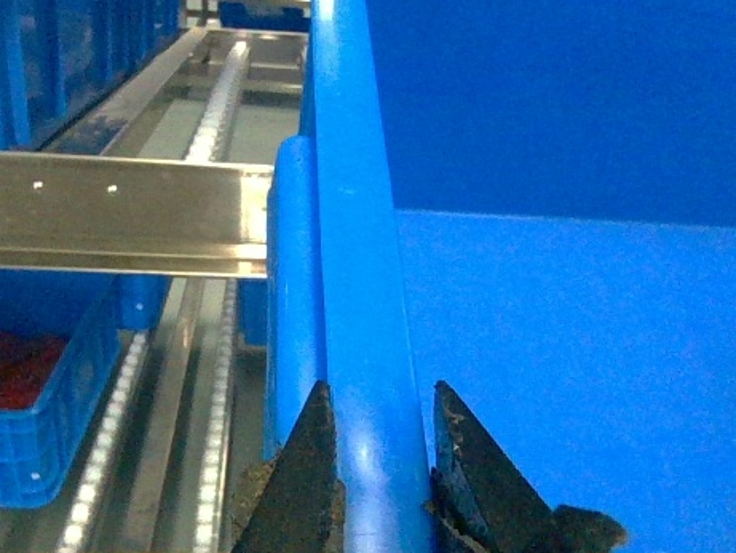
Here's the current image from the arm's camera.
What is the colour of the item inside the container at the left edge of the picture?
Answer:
Dark red
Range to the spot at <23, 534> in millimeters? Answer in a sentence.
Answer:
The spot at <23, 534> is at a depth of 839 millimetres.
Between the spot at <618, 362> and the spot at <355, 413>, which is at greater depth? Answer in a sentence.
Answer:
In terms of distance to the camera, between the spot at <618, 362> and the spot at <355, 413> the larger belongs to the spot at <618, 362>.
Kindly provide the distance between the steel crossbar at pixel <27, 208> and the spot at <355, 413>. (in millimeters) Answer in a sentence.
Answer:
Measured point to point, the steel crossbar at pixel <27, 208> and the spot at <355, 413> are 450 millimetres apart.
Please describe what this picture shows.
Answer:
The picture shows two dark gripper fingers in front of a large, smooth blue object, with a metal rack fitted with roller tracks and blue plastic containers visible to the left.
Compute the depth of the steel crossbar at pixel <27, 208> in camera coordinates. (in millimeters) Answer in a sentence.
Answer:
The steel crossbar at pixel <27, 208> sits 465 millimetres from the camera.
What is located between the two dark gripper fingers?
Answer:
A glossy blue vertical edge
